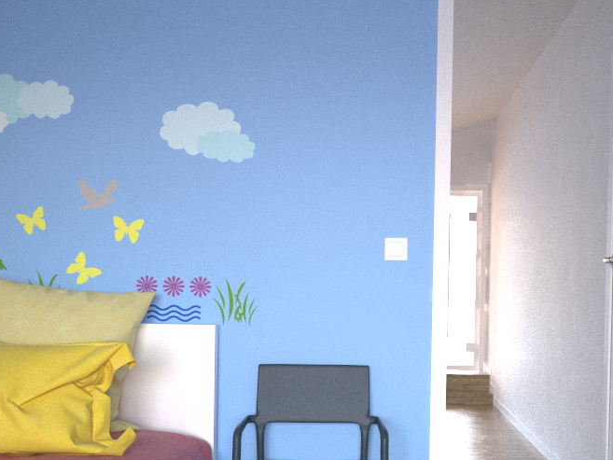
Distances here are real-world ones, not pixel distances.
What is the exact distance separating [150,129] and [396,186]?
0.90 meters

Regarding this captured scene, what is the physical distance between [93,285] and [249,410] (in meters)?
0.72

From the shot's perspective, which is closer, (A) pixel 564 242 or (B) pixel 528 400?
(A) pixel 564 242

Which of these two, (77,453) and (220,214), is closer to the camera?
(77,453)

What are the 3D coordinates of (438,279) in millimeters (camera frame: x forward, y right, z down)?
(2920, 469, 176)

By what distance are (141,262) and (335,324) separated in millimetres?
734

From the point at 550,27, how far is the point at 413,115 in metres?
3.36

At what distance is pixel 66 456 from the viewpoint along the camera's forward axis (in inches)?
89.2

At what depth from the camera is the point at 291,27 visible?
3.04m

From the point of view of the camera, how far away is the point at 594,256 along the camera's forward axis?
4.74 m

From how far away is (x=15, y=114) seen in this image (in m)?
3.10

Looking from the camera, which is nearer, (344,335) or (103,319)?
(103,319)

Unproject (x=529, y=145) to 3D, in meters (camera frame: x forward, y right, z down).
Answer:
(7.01, 1.90, -0.72)

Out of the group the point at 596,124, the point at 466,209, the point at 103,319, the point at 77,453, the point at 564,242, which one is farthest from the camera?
the point at 466,209

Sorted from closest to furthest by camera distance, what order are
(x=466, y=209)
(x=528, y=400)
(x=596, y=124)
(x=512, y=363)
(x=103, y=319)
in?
(x=103, y=319)
(x=596, y=124)
(x=528, y=400)
(x=512, y=363)
(x=466, y=209)

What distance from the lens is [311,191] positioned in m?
2.99

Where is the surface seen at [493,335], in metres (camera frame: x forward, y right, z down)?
(8.83, 2.03, 1.14)

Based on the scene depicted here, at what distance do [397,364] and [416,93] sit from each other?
3.18 ft

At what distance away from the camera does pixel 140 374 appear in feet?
9.56

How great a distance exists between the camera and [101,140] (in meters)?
3.07

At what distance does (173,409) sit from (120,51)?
1.29 m

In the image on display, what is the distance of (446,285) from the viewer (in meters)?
2.92

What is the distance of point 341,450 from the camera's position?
2919 mm
